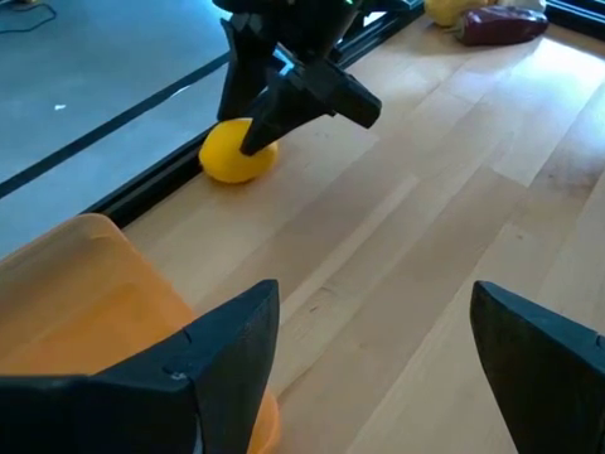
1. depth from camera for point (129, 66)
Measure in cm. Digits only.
198.6
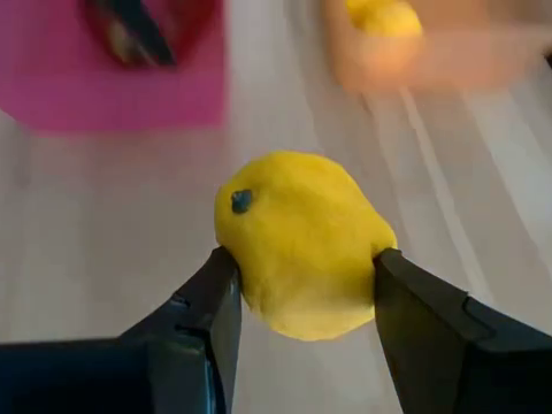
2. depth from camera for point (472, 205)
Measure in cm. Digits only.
29.6
